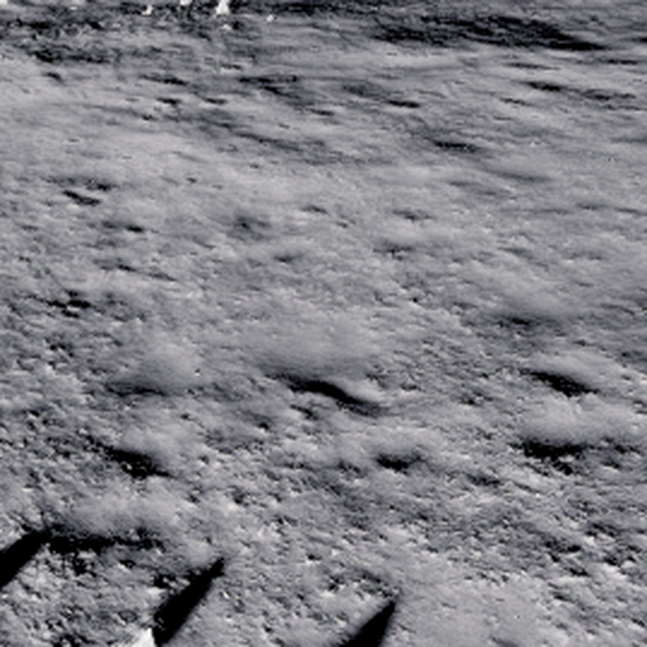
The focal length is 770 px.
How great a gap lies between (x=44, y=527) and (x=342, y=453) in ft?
8.80

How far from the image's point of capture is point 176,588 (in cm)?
552

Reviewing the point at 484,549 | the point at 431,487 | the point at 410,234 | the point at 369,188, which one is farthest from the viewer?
the point at 369,188

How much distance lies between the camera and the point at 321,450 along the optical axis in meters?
6.89

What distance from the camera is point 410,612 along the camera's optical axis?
5.32m

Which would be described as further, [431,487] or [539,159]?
[539,159]

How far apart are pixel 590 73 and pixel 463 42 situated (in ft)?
11.1

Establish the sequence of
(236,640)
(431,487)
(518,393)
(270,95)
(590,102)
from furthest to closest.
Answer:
1. (270,95)
2. (590,102)
3. (518,393)
4. (431,487)
5. (236,640)

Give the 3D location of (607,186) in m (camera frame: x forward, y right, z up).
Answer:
(11.63, 3.81, 1.71)

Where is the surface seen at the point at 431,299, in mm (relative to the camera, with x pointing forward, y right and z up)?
(9161, 1183, 182)

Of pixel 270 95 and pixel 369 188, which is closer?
pixel 369 188

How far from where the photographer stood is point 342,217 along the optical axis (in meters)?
11.1

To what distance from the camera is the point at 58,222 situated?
37.2 feet

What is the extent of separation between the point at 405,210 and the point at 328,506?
19.3 ft

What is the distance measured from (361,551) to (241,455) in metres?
1.57

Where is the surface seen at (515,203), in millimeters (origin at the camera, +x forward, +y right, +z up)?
(11294, 2529, 1481)

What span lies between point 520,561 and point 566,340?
3193 mm

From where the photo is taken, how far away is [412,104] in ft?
49.6

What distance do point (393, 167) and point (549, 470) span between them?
7.01m

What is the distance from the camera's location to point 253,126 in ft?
47.7

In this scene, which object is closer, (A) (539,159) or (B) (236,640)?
(B) (236,640)

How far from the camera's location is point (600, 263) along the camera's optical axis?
975 centimetres

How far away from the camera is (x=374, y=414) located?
7331 mm
